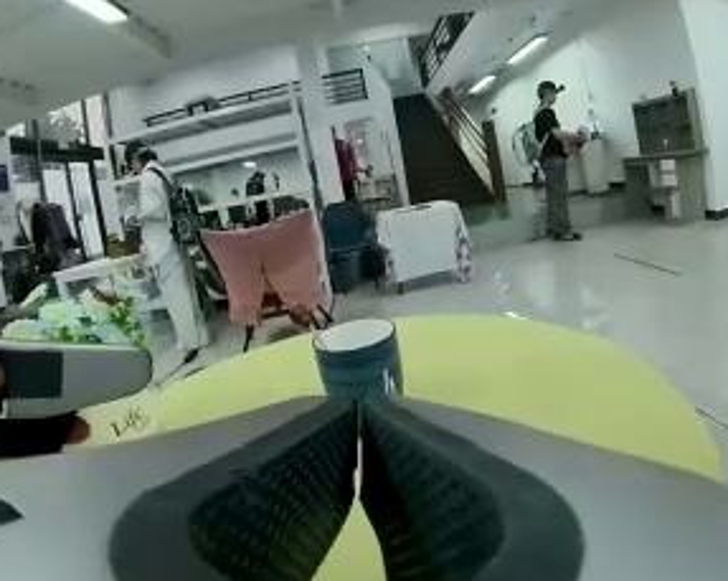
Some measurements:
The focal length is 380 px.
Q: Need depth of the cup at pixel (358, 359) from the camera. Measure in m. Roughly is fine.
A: 0.3
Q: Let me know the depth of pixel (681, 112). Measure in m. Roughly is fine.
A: 3.2
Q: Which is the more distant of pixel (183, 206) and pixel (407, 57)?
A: pixel (407, 57)
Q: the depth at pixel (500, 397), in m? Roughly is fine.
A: 0.4
